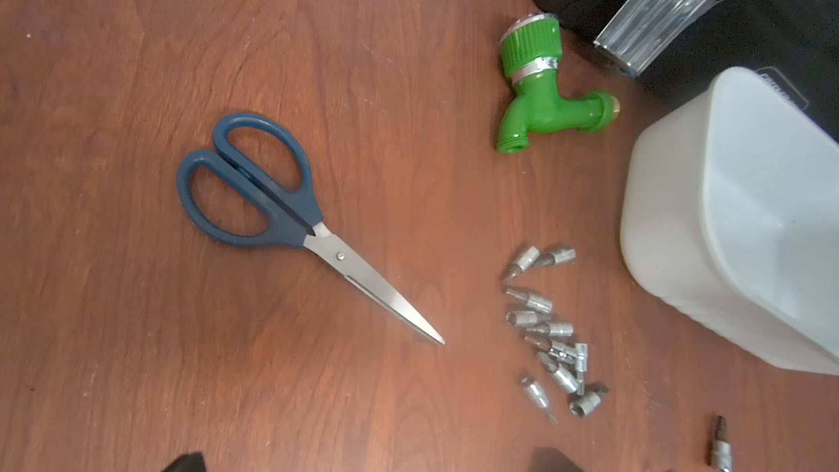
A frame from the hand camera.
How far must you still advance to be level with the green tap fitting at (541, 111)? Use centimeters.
19 centimeters
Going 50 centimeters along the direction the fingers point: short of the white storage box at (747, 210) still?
no
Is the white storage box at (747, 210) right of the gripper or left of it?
right
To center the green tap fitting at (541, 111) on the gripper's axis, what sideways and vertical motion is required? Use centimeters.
right 12 centimeters; up 7 centimeters
